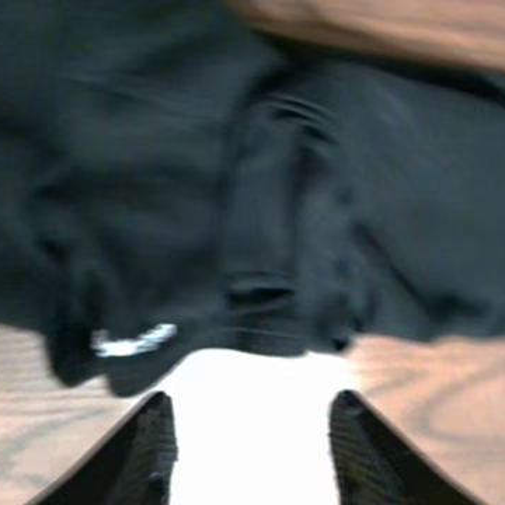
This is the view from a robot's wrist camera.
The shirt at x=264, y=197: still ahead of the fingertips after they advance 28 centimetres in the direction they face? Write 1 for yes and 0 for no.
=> 0
